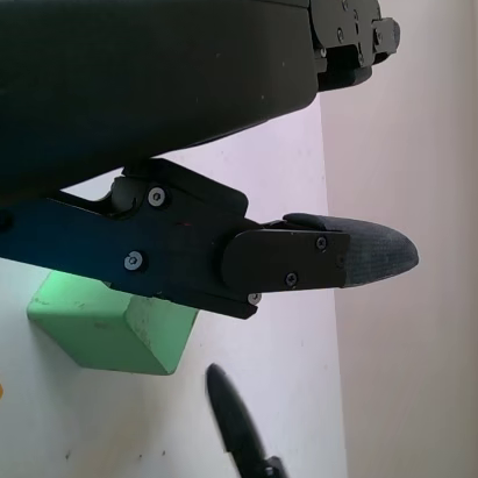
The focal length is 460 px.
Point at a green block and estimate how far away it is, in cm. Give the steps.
Pixel: (118, 329)
Edge pixels: (28, 306), (183, 351)
Size in the image = √((183 - 28)² + (351 - 306)²) = 161 px
Actual size ≈ 6.2 cm
Depth = focal length · actual size / size in the image = 460 · 6.2 / 161 = 17.7 cm
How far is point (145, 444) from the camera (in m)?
0.248
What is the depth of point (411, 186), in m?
0.564
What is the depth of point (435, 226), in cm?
56.3
